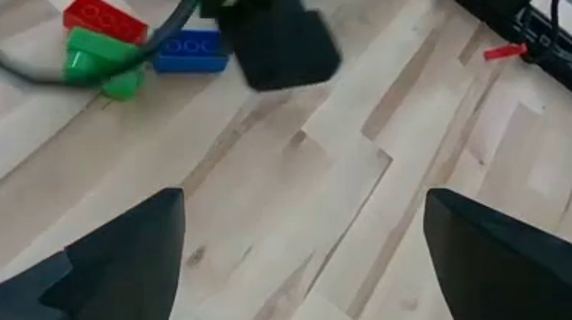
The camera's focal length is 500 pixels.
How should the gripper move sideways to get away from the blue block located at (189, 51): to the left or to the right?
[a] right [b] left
[a]
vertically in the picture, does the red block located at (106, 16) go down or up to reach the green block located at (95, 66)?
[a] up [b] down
[b]
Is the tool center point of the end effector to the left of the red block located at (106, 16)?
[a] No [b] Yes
[a]
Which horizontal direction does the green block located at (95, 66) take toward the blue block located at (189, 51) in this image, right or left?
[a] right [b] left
[a]
